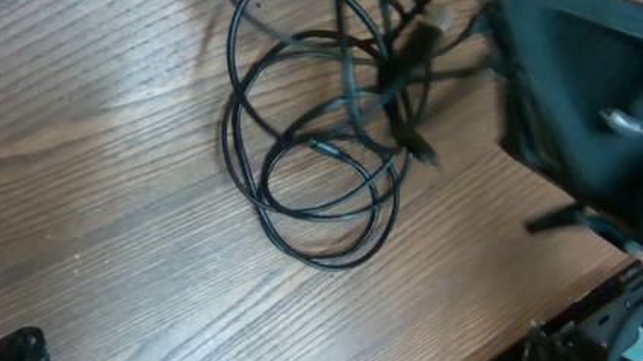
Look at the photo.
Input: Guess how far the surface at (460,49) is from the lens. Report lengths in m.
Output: 0.422
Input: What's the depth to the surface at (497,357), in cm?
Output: 50.3
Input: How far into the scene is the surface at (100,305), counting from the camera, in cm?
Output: 33.3
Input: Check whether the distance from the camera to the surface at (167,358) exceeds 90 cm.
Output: nope
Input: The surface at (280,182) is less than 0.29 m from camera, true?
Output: nope
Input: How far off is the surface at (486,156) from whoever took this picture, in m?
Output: 0.453
